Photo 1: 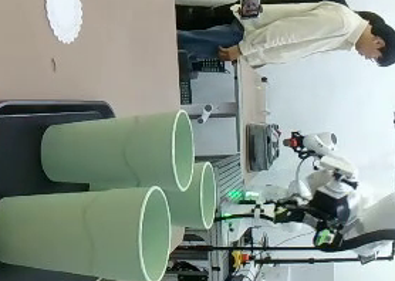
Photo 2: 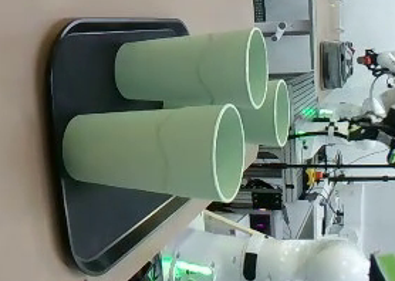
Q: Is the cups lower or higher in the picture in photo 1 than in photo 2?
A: lower
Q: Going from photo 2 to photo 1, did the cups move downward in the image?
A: yes
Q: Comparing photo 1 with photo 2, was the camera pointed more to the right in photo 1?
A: yes
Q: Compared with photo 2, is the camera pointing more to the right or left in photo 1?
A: right
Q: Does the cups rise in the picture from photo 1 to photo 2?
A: yes
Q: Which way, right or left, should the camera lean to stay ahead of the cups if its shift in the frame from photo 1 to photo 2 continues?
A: right
